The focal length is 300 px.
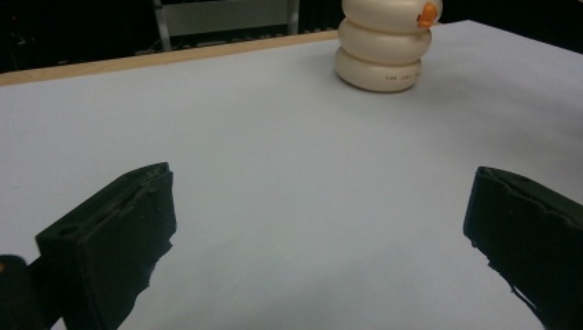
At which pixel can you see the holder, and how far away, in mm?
(384, 47), 303 mm

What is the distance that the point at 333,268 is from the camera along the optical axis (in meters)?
0.170

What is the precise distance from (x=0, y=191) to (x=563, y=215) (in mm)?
291

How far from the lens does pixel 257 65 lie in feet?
1.261

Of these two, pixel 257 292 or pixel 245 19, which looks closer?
pixel 257 292

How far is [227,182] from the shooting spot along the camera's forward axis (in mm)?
220

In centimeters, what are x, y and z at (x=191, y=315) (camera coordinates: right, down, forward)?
(-4.9, 7.4, 14.7)

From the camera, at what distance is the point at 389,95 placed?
33.6 cm

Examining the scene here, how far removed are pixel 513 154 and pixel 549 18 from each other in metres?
0.739

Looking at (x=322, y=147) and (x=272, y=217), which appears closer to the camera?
(x=272, y=217)

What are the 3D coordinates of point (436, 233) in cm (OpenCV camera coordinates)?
(9.4, 4.4, 19.3)

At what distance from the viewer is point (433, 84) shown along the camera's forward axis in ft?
1.196

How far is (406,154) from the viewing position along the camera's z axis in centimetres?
25.5

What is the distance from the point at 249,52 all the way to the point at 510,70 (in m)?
0.363

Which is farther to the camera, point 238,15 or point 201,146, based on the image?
point 238,15

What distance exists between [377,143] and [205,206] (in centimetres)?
15.5

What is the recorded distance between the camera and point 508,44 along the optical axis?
49.1 centimetres

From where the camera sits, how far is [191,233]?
18.4 cm
